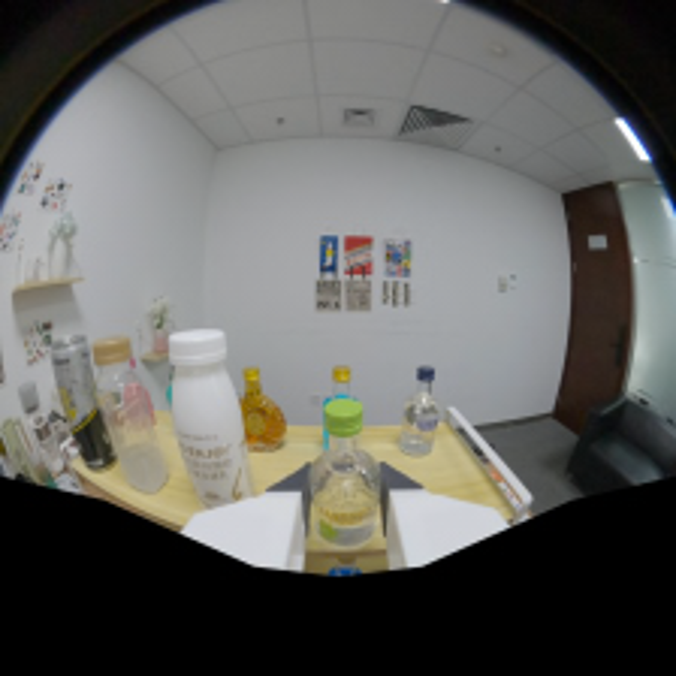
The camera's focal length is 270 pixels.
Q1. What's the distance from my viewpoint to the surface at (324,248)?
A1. About 1.86 metres.

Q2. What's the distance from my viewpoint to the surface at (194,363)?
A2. About 0.14 metres.

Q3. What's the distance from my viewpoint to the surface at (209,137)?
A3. About 1.45 metres.

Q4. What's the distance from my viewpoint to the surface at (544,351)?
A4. About 2.02 metres.

